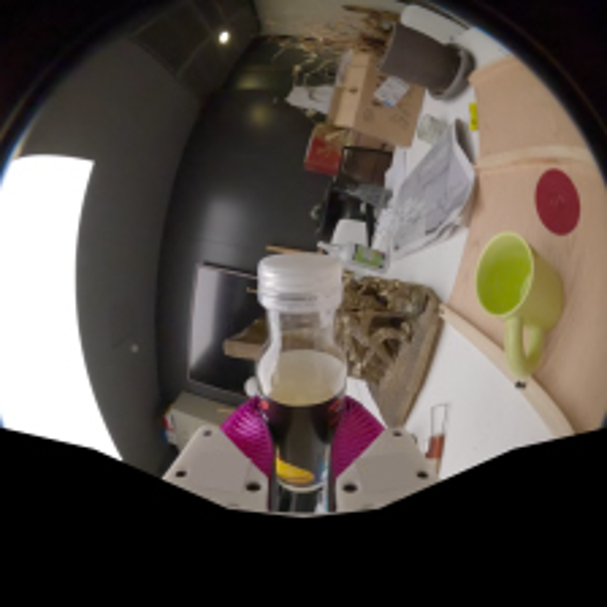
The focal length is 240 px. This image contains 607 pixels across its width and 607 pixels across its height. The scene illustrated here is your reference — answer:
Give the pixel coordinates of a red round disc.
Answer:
[556,199]

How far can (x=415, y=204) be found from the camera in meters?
0.539

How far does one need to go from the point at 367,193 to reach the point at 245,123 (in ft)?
7.416

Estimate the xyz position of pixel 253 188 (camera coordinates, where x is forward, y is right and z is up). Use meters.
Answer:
(2.239, -0.541, 1.192)

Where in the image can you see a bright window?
[69,299]

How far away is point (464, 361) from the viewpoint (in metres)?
0.281

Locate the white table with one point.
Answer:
(502,394)

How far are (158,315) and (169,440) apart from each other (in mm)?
1917

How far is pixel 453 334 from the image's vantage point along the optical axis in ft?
1.070

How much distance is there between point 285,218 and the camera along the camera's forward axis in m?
2.309

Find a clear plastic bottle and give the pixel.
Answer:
(304,402)

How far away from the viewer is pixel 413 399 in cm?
37.4

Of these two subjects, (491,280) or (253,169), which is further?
(253,169)

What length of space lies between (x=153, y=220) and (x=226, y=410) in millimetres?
2457

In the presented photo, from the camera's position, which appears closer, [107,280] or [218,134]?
[107,280]

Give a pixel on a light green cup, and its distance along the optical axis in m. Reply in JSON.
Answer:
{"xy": [505, 280], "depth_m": 0.178}

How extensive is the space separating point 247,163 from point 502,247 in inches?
102.10

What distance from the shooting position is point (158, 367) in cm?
277.2

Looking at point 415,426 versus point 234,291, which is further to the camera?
point 234,291

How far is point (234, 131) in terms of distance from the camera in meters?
2.068

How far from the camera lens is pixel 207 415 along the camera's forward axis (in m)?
2.532

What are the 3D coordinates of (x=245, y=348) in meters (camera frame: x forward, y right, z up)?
(0.506, -0.132, -0.102)

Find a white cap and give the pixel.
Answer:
(299,283)
